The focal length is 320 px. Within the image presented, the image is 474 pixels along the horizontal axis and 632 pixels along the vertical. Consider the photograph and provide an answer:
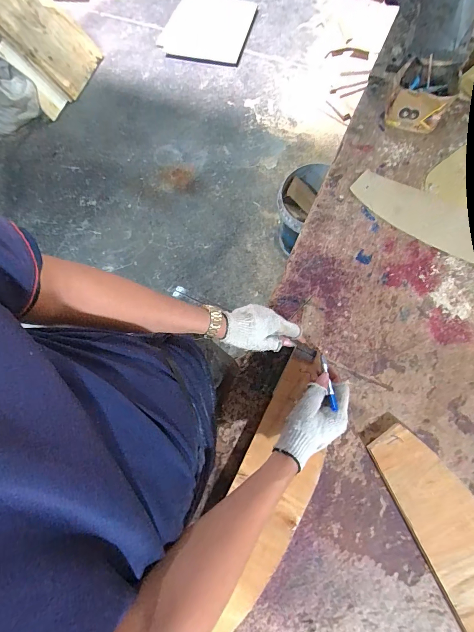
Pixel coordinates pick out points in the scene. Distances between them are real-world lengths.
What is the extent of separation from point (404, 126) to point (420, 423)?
1.997 ft

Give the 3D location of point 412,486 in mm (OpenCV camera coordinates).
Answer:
(275, 267, 496)

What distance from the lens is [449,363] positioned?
559 mm

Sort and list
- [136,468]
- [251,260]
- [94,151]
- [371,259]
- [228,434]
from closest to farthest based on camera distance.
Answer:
1. [136,468]
2. [228,434]
3. [371,259]
4. [251,260]
5. [94,151]

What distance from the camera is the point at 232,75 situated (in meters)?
1.584

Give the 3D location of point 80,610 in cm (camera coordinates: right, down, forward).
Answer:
(-10.4, 19.6, 21.0)

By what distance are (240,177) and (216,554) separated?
1481mm

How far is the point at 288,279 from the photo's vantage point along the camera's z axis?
2.065 feet

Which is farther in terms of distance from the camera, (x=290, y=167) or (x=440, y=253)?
(x=290, y=167)

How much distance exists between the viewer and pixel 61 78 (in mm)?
1614

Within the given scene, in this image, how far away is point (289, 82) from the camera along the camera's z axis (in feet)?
5.015

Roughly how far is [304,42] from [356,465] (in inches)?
73.85

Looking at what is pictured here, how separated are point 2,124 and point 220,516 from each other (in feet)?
7.160

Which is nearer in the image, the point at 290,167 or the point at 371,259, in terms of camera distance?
the point at 371,259

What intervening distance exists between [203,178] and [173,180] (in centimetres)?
15.5

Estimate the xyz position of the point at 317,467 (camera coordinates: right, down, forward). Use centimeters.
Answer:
(13.2, 24.9, 52.0)

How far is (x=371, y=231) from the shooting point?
2.088 feet

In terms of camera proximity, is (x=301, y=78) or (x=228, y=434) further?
(x=301, y=78)

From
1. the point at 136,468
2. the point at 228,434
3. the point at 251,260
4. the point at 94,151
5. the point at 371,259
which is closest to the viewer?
the point at 136,468

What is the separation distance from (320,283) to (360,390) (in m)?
0.212

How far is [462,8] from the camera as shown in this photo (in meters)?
0.650

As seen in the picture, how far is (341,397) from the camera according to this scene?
475 millimetres

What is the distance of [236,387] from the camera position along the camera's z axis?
0.585m
